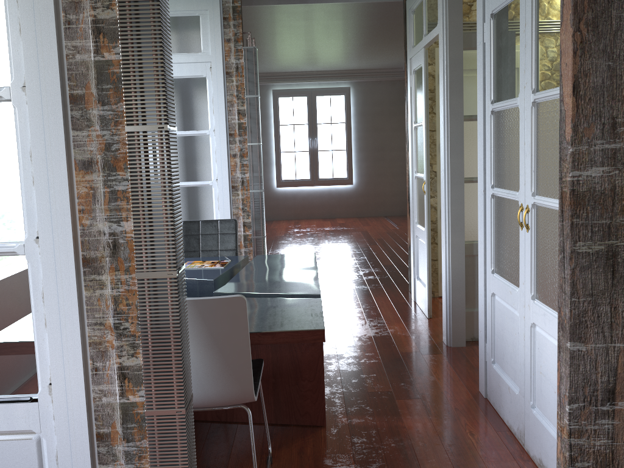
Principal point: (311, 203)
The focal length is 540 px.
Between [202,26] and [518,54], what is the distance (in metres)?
2.87

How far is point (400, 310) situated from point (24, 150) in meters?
3.73

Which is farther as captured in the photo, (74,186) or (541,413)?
(541,413)

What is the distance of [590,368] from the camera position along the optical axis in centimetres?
145

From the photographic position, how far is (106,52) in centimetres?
144

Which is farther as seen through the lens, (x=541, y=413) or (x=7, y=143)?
(x=541, y=413)

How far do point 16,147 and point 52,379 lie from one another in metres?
0.66

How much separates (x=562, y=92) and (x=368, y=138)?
9.76 m

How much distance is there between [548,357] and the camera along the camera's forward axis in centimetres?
223

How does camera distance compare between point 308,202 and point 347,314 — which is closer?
point 347,314

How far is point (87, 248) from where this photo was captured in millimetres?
1494

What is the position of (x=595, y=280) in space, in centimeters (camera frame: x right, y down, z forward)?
(75, 20, 143)

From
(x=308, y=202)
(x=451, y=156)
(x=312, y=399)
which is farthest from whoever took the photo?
(x=308, y=202)

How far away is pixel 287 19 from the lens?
651 cm

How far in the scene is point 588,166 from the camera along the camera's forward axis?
4.59 ft

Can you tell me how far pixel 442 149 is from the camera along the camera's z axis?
3734mm

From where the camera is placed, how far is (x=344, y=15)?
253 inches

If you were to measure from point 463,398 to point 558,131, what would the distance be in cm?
166

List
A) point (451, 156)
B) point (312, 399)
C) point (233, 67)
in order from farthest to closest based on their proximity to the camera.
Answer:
point (233, 67) → point (451, 156) → point (312, 399)

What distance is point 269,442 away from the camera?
2.52m

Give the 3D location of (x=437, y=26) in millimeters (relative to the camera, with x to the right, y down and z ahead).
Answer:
(878, -1243, 3783)

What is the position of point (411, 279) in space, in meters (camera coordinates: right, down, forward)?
(0.95, 0.73, 5.20)

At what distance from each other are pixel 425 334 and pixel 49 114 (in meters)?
3.27
